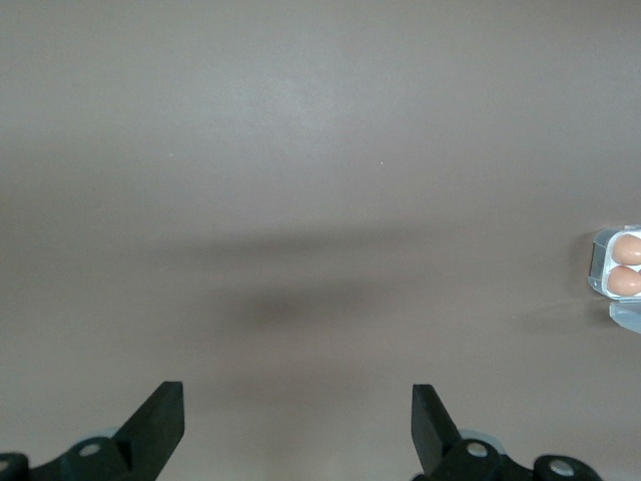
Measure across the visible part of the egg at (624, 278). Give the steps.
Actual size ~ 4.2 cm
Endpoints: (624, 266), (624, 296)
Apparent size = 296 - 266 = 30 px
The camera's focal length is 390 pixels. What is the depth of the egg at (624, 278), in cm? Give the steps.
Depth = focal length * actual size / apparent size = 390 * 4.2 / 30 = 54.6 cm
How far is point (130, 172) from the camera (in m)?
0.503
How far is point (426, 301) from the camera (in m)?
0.567
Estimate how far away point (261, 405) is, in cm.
58.4
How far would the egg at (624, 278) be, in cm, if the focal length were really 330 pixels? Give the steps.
Depth = focal length * actual size / apparent size = 330 * 4.2 / 30 = 46.2 cm
